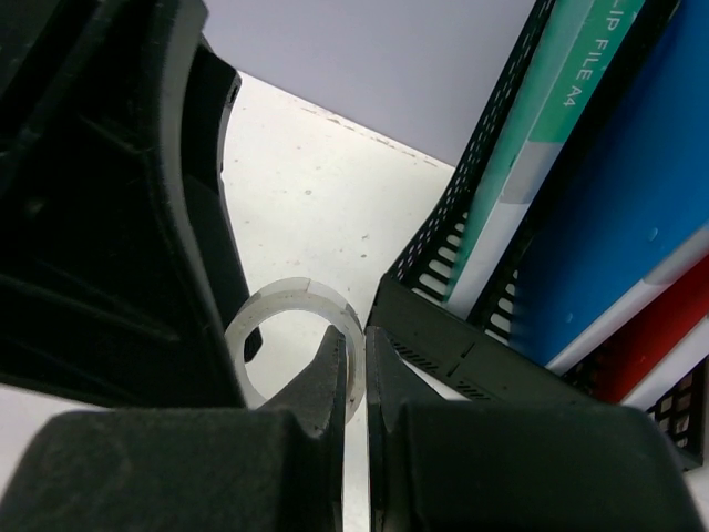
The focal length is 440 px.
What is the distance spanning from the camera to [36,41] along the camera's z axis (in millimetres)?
80

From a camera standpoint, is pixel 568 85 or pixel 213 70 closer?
pixel 213 70

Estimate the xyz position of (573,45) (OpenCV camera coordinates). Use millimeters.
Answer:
(91, -95, 184)

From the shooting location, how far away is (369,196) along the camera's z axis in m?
0.52

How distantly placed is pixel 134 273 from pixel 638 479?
11.0cm

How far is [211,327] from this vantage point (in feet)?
0.38

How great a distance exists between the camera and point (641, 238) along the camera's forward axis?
0.831 feet

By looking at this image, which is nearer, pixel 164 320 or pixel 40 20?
pixel 40 20

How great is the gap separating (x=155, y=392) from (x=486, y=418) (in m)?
0.11

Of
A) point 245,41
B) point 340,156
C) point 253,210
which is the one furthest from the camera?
point 245,41

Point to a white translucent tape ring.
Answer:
[297, 292]

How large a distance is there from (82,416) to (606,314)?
285mm

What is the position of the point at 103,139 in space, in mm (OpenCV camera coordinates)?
(-56, -29, 95)

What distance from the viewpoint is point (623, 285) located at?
0.25 m

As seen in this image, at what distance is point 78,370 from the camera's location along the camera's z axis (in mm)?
109

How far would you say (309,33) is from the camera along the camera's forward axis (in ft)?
1.80

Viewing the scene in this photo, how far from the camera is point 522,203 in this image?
0.25 m

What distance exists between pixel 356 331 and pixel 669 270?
186 millimetres
